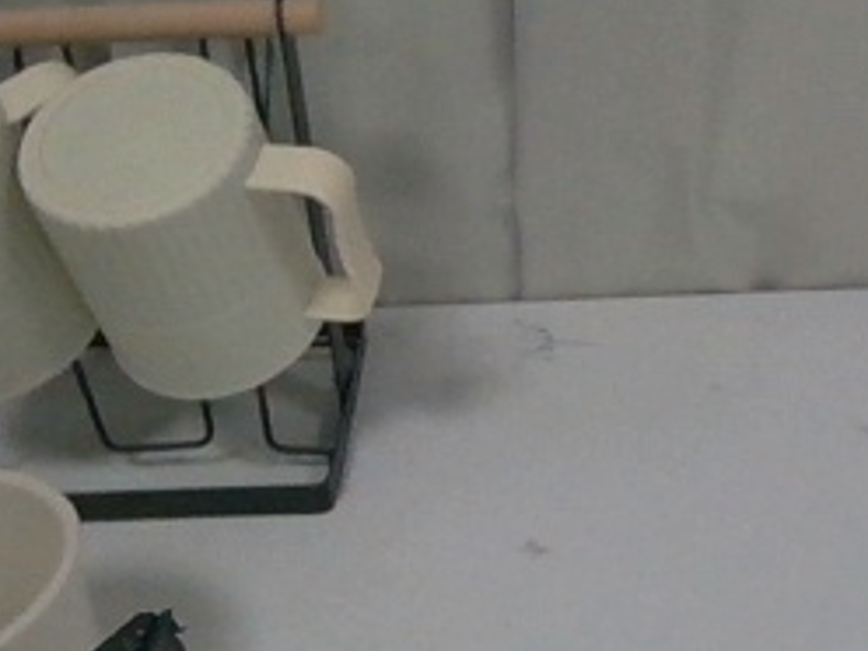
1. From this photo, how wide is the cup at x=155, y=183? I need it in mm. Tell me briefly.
The cup at x=155, y=183: about 87 mm.
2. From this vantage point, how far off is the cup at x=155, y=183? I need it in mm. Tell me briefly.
Close to 426 mm.
